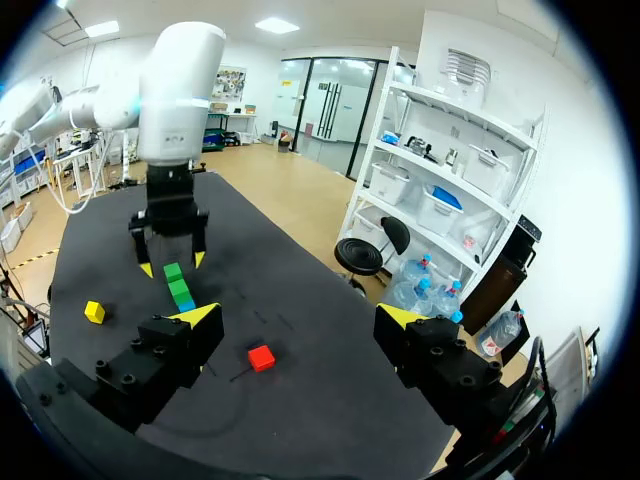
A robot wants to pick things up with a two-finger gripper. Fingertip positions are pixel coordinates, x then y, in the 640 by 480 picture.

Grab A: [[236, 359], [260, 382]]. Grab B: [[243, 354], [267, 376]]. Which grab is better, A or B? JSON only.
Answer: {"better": "B", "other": "slips"}

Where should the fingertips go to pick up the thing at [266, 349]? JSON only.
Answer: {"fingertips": [[245, 367], [275, 355]]}

